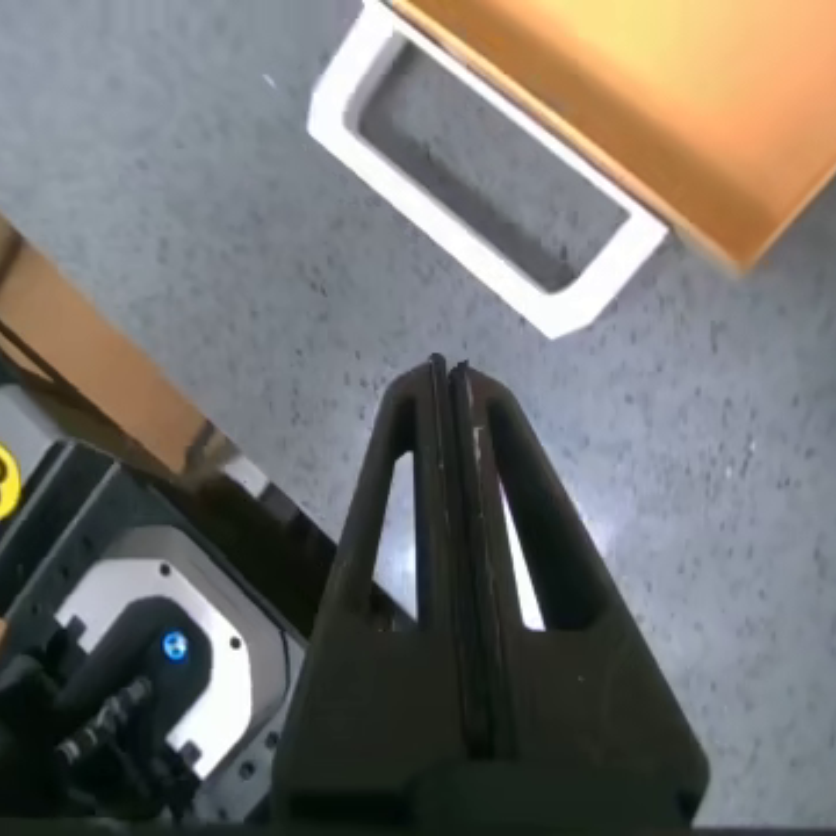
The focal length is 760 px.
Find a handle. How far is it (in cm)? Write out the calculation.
Location: (560, 312)
Edges: (335, 54), (618, 291)
Size in pixels = √((618 − 335)² + (291 − 54)²) = 369 px
Physical size ≈ 14.6 cm
Distance = focal length × physical size ÷ size in pixels = 760 × 14.6 ÷ 369 = 30.1 cm
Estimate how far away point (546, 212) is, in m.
0.313
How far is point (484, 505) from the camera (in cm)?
8.8
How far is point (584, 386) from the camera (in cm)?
31.6
